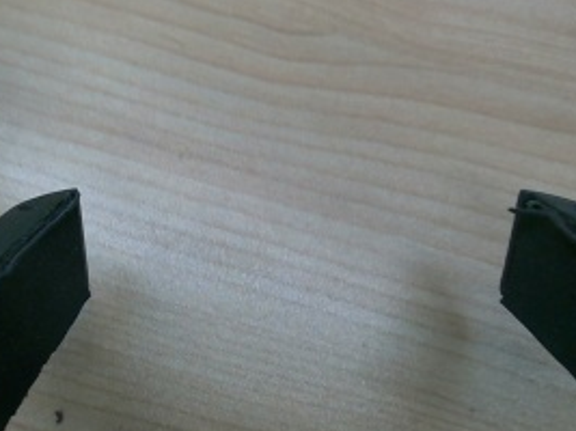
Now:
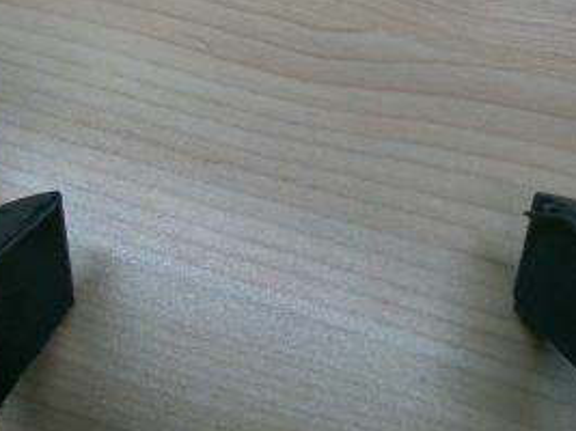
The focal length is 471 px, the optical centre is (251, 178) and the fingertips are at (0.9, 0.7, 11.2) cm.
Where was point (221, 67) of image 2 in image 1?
[193, 67]
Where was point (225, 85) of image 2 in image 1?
[197, 84]
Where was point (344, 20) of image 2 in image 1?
[307, 24]
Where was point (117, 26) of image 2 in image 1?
[97, 26]
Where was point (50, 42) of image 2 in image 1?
[33, 40]
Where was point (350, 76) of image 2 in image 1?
[312, 77]
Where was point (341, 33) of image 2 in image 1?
[305, 36]
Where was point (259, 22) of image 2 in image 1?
[230, 24]
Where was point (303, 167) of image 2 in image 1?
[267, 161]
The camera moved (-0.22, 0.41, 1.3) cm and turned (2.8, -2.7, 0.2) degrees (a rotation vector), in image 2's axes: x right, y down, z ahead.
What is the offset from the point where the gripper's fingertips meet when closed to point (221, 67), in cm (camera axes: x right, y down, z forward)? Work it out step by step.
In image 1: (193, 67)
Lens distortion: small
With the camera's turn undone = (193, 67) rotated by (-2.8, 2.7, -0.2) degrees = (216, 92)
Parallax in y = 92 - 67 = 25 px
Pixels from centre = 92 - 178 = -86 px
Depth = (focal length × move down - pixels from centre × move ahead) / parallax = (471 × 0.41 - (-86) × 1.3) / 25 = (193.11 - (-111.8)) / 25 = 304.91 / 25 = 12.2 cm
Right of the camera = (x - centre x) × depth / focal length = (221 - 251) × 12.2 / 471 = -0.8 cm
Down from the camera = (y - centre y) × depth / focal length = (67 - 178) × 12.2 / 471 = -2.9 cm
From the fingertips = (right, down, depth) - fingertips = (-0.8, -2.9, 12.2) - (0.9, 0.7, 11.2) = (-1.7, -3.6, 1.0) cm
Would closing now pinch that exact spot? no
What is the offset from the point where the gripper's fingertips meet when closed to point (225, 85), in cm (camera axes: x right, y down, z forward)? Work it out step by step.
In image 1: (197, 84)
Lens distortion: small
With the camera's turn undone = (197, 84) rotated by (-2.8, 2.7, -0.2) degrees = (219, 108)
Parallax in y = 108 - 85 = 23 px
Pixels from centre = 108 - 178 = -70 px
Depth = (focal length × move down - pixels from centre × move ahead) / parallax = (471 × 0.41 - (-70) × 1.3) / 23 = (193.11 - (-91)) / 23 = 284.11 / 23 = 12.4 cm
Right of the camera = (x - centre x) × depth / focal length = (225 - 251) × 12.4 / 471 = -0.7 cm
Down from the camera = (y - centre y) × depth / focal length = (85 - 178) × 12.4 / 471 = -2.4 cm
From the fingertips = (right, down, depth) - fingertips = (-0.7, -2.4, 12.4) - (0.9, 0.7, 11.2) = (-1.6, -3.1, 1.2) cm
Would closing now pinch that exact spot? no
